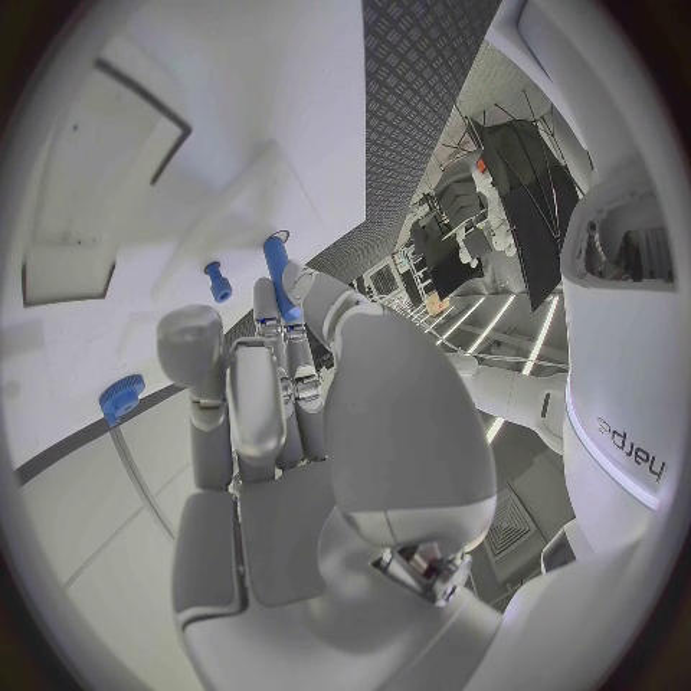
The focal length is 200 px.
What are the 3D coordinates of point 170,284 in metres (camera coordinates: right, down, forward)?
(-0.105, -0.031, 0.091)

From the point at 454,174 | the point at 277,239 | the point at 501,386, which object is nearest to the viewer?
the point at 277,239

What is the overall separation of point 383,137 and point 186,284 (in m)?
0.159

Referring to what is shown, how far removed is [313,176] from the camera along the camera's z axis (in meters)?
0.100

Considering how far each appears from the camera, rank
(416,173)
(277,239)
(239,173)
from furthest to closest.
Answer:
1. (416,173)
2. (277,239)
3. (239,173)

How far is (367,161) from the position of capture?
4.95 inches

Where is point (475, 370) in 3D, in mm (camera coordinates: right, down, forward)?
(323, 48, 393)

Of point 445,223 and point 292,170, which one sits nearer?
point 292,170

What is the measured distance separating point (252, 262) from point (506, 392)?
19.39 inches

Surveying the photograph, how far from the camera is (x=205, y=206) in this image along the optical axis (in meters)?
0.068

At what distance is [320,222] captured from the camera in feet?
0.515

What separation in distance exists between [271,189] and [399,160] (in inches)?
4.77

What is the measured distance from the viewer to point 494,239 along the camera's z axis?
202.3 cm

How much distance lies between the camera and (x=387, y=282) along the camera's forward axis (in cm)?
282.5

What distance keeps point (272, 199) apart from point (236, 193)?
0.025 metres

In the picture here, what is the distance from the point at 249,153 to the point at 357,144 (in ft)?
0.226

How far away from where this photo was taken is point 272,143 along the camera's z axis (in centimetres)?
6.4

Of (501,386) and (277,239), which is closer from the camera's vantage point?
(277,239)

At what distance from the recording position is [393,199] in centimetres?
21.3

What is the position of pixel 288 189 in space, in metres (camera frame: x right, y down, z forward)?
(-0.030, -0.073, 0.097)

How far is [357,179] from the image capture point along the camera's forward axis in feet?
0.432

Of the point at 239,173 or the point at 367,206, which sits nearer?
the point at 239,173

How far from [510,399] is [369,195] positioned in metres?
0.425
